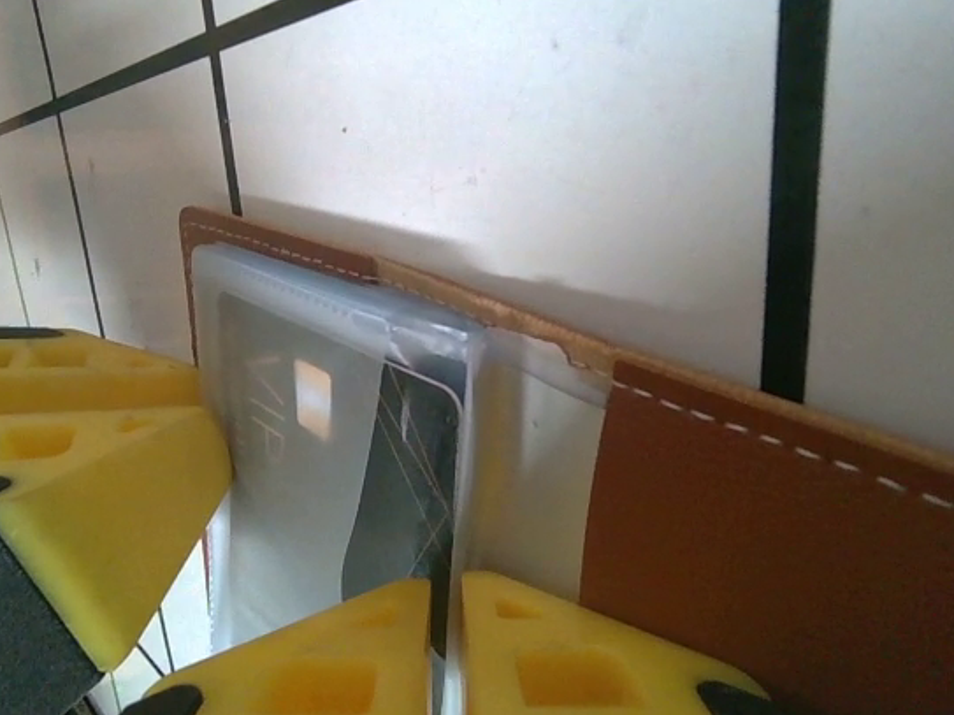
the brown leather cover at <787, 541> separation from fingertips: 0.047 meters
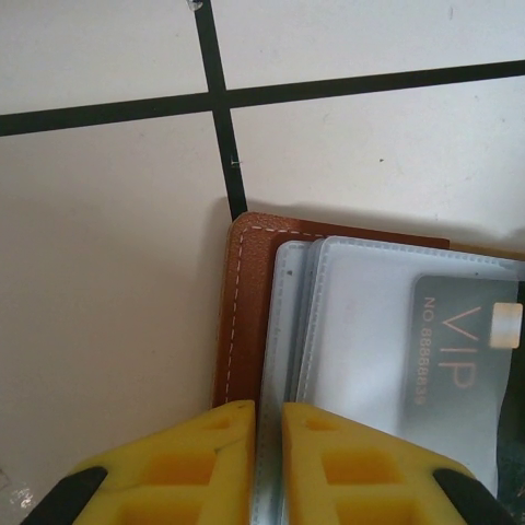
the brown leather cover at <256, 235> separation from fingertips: 0.041 meters
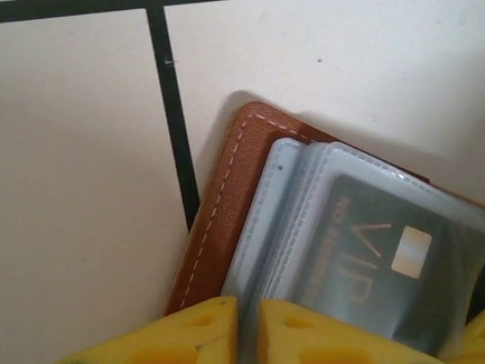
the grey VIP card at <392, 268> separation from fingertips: 0.035 meters
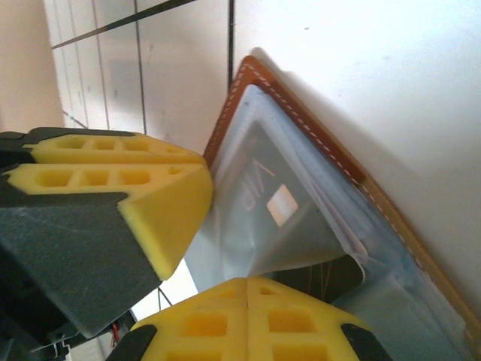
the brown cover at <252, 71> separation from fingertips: 0.073 meters
